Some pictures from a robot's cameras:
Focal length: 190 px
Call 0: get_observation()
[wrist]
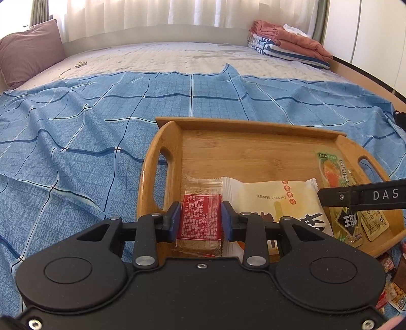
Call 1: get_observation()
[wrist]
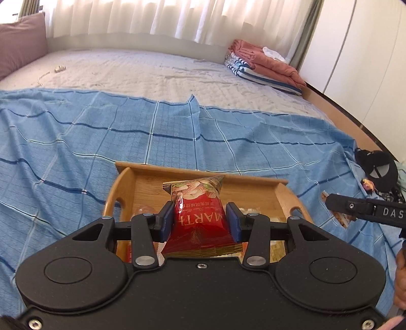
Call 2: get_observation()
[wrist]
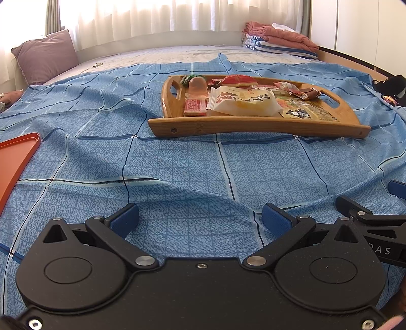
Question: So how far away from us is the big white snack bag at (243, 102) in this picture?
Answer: From the viewpoint of this photo, the big white snack bag at (243, 102) is 25.1 cm away.

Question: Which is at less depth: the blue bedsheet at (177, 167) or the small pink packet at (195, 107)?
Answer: Weighing the blue bedsheet at (177, 167) against the small pink packet at (195, 107) for camera distance, the nearer is the blue bedsheet.

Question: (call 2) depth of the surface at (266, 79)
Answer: The range from the camera to the surface at (266, 79) is 42.6 cm.

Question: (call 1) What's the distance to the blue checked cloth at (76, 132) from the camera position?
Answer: The z-distance from the camera to the blue checked cloth at (76, 132) is 37.8 cm.

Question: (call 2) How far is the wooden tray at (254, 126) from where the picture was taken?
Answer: Along the camera's viewing axis, the wooden tray at (254, 126) is 23.1 cm out.

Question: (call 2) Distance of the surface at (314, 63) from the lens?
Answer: The camera sees the surface at (314, 63) at a depth of 76.4 cm.

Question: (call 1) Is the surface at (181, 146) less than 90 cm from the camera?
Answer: Yep.

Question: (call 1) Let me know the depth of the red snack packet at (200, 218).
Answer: The red snack packet at (200, 218) is at a depth of 12.9 cm.

